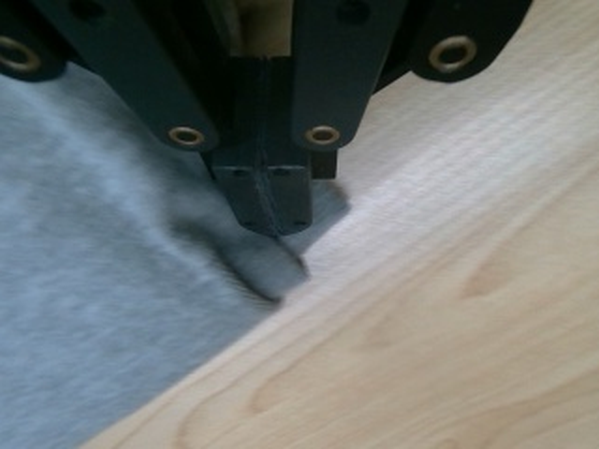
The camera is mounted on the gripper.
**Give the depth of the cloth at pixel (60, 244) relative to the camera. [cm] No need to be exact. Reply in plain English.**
From the viewpoint of this photo, the cloth at pixel (60, 244) is 10 cm away.

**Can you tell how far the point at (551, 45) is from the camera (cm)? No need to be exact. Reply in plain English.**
Seen from the camera, the point at (551, 45) lies at a depth of 10 cm.

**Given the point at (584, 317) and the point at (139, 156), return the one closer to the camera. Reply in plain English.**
Of the point at (584, 317) and the point at (139, 156), nearest the camera position is the point at (139, 156).

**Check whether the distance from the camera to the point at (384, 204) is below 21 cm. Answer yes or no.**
yes

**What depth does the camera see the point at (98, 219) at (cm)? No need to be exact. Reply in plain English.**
From the look of it, the point at (98, 219) is 11 cm from the camera.

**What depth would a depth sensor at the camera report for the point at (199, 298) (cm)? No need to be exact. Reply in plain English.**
From where the picture was taken, the point at (199, 298) is about 11 cm away.

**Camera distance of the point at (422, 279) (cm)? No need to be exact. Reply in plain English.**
Looking through the camera, the point at (422, 279) is about 12 cm away.

